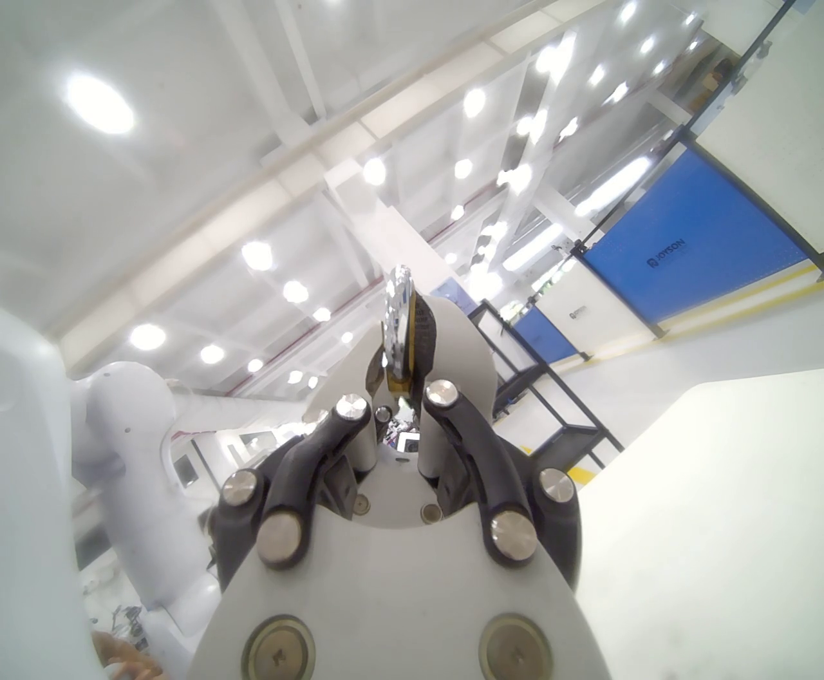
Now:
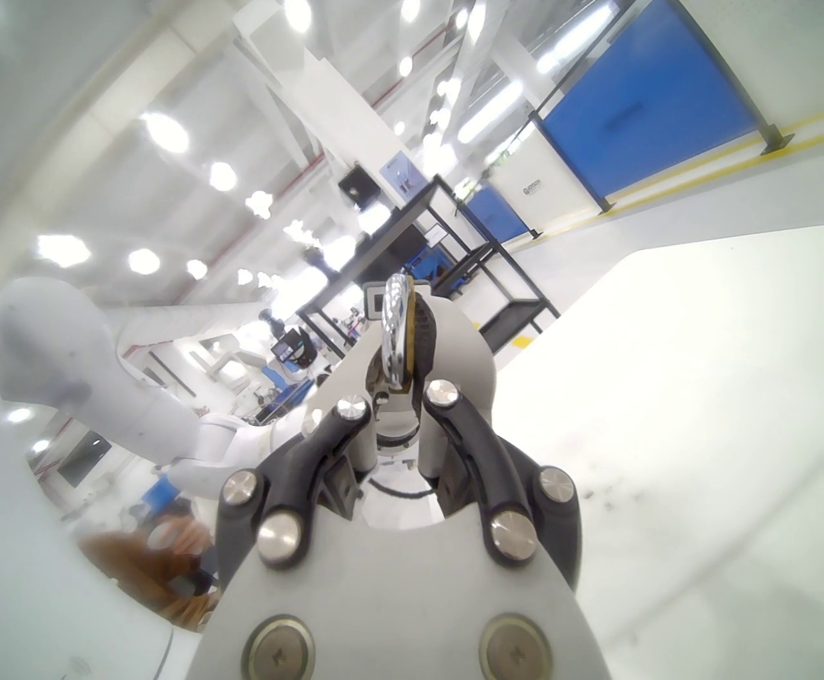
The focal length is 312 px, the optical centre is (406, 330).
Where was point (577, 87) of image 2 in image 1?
[617, 227]
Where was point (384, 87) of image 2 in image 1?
[439, 228]
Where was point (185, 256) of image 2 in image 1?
[247, 354]
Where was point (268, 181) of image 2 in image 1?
[333, 296]
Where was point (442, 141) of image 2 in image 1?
[489, 269]
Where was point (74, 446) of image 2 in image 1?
[93, 528]
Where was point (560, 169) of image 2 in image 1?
[605, 296]
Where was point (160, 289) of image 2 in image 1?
[219, 381]
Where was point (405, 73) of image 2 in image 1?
[457, 217]
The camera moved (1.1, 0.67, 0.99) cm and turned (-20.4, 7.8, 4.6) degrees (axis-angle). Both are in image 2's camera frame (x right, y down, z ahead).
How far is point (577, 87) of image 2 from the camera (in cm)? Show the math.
Match in image 1: (617, 227)
Lens distortion: too large to triangulate
Estimated depth ≈ 229.3 cm
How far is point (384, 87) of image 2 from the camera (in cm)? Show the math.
Match in image 1: (439, 228)
Lens distortion: too large to triangulate
Estimated depth ≈ 467.7 cm
